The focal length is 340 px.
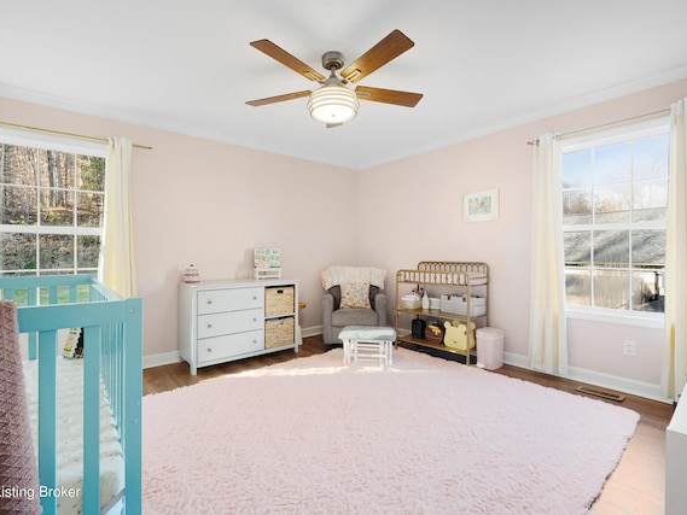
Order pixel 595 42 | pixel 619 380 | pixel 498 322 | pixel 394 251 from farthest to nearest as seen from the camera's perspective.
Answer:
pixel 394 251 → pixel 498 322 → pixel 619 380 → pixel 595 42

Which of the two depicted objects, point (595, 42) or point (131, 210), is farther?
point (131, 210)

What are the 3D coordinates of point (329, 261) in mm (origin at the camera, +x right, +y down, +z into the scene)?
(-214, 51, 4867)

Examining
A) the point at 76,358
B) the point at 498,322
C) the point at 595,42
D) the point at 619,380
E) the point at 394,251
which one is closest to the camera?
the point at 76,358

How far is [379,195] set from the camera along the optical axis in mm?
4876

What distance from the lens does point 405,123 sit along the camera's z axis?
11.5ft

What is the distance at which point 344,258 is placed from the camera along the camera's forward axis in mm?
5062

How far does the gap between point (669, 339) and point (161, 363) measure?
14.1 feet

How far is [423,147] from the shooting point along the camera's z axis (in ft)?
13.9

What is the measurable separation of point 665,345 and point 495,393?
1.26 meters

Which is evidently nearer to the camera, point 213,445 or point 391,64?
point 213,445

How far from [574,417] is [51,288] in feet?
11.1

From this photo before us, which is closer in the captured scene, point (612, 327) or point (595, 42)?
point (595, 42)

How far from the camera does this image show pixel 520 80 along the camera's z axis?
8.66ft

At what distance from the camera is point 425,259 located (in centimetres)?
428

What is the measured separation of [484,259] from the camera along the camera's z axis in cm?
374

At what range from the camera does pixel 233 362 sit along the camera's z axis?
11.6ft

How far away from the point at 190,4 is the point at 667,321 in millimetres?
3744

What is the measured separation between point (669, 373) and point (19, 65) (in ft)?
16.8

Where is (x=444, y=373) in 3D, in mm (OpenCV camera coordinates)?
(922, 1061, 3181)

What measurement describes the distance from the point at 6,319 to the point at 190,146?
3.21m

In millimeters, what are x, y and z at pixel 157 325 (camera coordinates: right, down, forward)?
(-1879, 681, 3401)

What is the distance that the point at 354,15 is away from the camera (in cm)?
186
